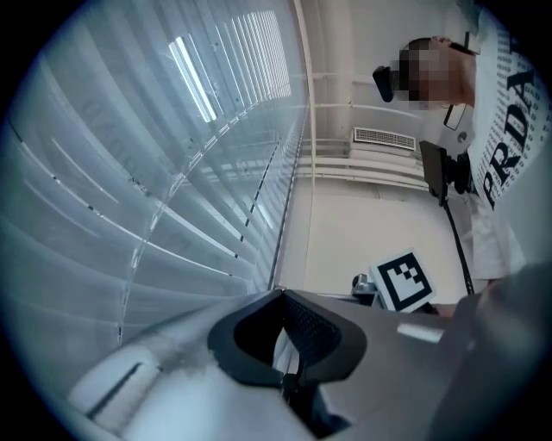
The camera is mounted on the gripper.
the point at (362, 187) depth (from camera) (metres): 1.95
the point at (365, 161) camera range (metres): 1.45
range to the point at (361, 215) (metres): 1.66
direct distance the point at (388, 192)–the point at (365, 161) (metres): 0.91
distance camera to the point at (391, 192) (metres): 1.84
depth offset the point at (388, 192) relative to the point at (359, 133) (metres): 0.56
the point at (323, 265) to the point at (391, 192) dist (metres): 1.85
